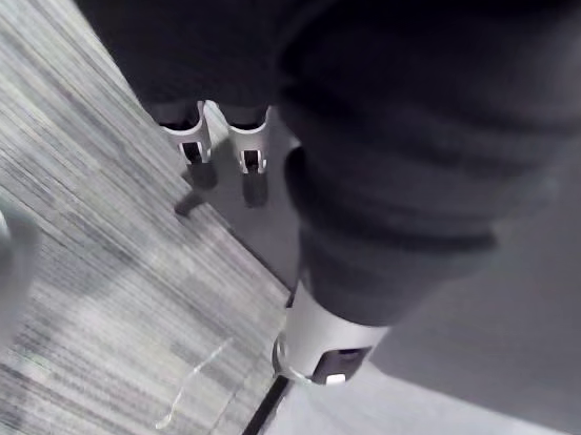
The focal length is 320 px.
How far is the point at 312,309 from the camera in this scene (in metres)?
0.093

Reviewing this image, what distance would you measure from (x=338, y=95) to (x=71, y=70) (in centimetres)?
68.1

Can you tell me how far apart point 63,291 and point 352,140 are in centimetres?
63.4

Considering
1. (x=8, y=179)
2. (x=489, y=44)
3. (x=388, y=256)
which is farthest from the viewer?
(x=8, y=179)

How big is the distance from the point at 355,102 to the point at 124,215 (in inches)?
24.65

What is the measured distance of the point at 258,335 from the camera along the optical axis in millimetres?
724

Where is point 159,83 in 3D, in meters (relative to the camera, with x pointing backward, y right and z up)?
(-0.088, -0.035, 0.036)

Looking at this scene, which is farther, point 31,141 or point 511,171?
point 31,141

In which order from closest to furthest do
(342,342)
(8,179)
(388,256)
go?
(388,256) → (342,342) → (8,179)

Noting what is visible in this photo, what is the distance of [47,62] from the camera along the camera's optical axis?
55.1 cm

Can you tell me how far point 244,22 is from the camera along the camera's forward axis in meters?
0.061

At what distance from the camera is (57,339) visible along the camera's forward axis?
0.528m

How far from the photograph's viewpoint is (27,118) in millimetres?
529

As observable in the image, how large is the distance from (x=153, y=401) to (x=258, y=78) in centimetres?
71.1

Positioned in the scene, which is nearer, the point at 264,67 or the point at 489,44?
the point at 489,44

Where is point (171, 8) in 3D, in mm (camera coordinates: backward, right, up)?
(-65, -23, 40)

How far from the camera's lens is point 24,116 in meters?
0.527

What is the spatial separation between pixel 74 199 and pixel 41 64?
0.226 meters

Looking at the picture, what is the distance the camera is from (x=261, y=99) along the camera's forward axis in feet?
0.277

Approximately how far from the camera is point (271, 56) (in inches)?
2.51

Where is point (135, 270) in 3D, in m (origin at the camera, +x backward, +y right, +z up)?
(-0.598, -0.293, -0.101)

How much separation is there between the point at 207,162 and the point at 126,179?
489mm

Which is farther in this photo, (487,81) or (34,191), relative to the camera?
(34,191)
